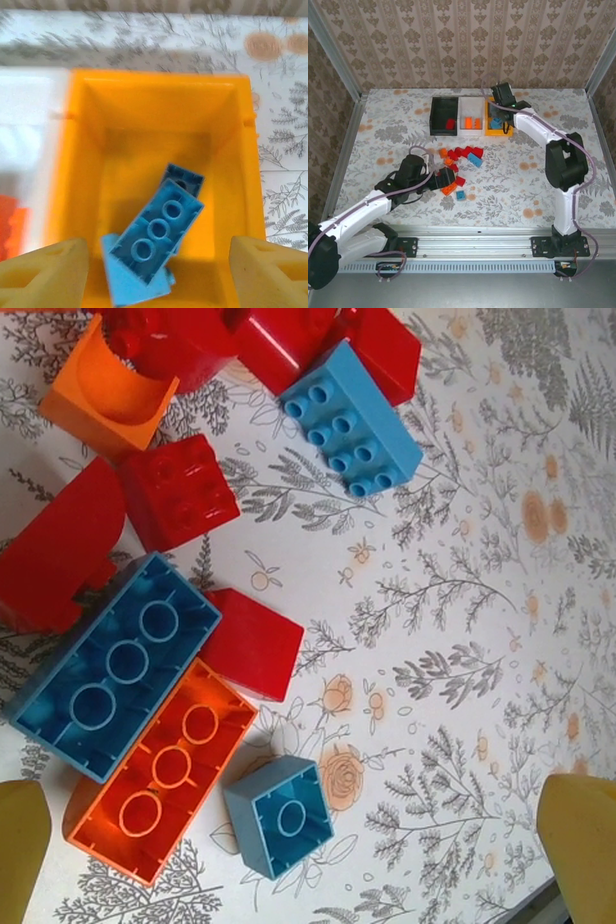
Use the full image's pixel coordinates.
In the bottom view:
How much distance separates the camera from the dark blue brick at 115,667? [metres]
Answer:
0.149 m.
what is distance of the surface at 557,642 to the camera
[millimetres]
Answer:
384 mm.
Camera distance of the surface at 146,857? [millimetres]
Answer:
149 mm.
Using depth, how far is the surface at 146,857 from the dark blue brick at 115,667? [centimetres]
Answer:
5.8 cm.
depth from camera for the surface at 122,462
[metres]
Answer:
0.169 m.
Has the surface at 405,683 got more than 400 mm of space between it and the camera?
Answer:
No.
